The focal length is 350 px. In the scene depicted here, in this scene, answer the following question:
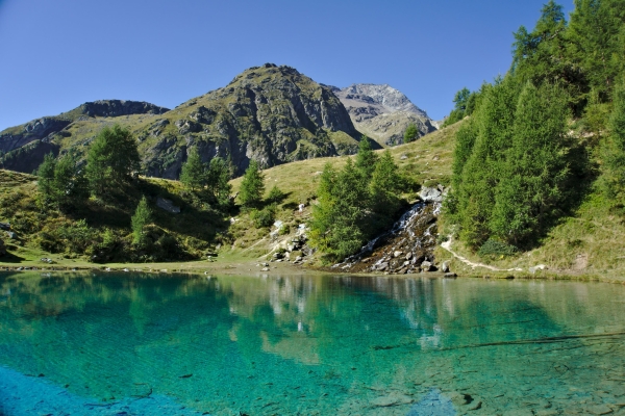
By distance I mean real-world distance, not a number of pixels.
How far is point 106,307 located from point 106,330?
8.70 m

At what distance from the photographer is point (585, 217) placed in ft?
137

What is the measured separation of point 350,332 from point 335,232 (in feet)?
139

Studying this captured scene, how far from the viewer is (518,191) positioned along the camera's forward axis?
4475 cm

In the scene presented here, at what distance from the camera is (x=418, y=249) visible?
5866 centimetres

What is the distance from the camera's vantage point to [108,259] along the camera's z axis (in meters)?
71.9

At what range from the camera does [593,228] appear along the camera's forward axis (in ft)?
131

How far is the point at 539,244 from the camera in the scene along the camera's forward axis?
145 feet

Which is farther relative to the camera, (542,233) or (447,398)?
(542,233)

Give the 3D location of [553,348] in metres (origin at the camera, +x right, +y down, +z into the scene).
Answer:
(10.86, 6.36, 15.87)

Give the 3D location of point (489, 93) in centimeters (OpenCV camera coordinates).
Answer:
(2825, -1842, 5638)

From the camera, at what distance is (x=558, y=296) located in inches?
1112

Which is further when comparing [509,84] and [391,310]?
[509,84]

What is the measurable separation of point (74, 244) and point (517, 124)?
82.0 m

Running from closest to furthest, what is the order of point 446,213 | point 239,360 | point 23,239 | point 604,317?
1. point 239,360
2. point 604,317
3. point 446,213
4. point 23,239

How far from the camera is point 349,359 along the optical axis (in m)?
15.5

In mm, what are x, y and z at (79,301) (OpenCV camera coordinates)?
(-20476, 8200, 30984)

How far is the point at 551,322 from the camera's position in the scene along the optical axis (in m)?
20.4

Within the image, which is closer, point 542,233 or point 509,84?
point 542,233

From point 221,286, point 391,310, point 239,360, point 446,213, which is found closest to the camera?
point 239,360

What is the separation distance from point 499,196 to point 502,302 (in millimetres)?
23426

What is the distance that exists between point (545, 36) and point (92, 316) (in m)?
87.5

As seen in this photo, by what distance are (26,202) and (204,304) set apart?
241 ft
